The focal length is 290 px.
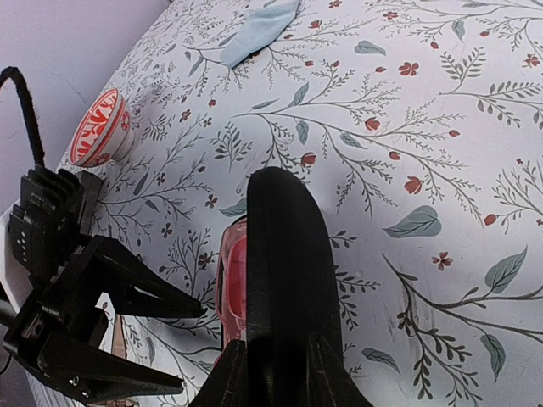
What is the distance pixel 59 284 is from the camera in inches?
5.38

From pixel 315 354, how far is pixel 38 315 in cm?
15.5

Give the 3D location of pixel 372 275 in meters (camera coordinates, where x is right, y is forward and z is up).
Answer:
(0.057, 0.156, -0.043)

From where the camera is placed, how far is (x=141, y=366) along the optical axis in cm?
12.7

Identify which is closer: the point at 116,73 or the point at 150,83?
the point at 150,83

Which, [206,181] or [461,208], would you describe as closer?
[461,208]

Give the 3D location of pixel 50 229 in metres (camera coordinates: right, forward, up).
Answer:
(-0.102, 0.105, -0.013)

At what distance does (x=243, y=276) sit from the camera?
0.16 m

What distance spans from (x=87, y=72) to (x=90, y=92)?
52 millimetres

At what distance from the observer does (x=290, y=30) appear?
0.920 ft

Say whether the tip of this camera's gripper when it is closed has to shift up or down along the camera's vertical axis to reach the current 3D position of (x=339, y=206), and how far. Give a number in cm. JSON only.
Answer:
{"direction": "up", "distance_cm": 4.9}

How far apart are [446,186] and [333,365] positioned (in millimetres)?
130

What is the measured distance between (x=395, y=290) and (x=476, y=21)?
236 mm

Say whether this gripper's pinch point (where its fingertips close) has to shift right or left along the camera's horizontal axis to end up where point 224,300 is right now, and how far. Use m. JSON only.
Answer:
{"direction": "left", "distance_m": 0.029}

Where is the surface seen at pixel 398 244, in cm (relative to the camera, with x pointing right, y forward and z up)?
(7.2, 15.5, -2.5)

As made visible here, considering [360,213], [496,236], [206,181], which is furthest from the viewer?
[206,181]

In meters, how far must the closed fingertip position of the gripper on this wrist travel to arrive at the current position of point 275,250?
0.04

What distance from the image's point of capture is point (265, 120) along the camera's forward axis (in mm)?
243

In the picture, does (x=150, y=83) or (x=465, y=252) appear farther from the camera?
(x=150, y=83)

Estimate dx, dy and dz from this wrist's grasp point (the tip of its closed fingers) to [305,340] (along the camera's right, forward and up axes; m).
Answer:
(0.010, -0.002, 0.005)

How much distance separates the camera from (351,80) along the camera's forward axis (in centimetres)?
21.5

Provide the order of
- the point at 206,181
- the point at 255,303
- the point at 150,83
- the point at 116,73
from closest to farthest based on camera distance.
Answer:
1. the point at 255,303
2. the point at 206,181
3. the point at 150,83
4. the point at 116,73

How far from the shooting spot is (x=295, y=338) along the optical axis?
90mm

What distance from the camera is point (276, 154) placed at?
223 mm

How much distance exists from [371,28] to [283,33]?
0.10m

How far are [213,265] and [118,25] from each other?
68.7 centimetres

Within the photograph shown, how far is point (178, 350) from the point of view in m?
0.20
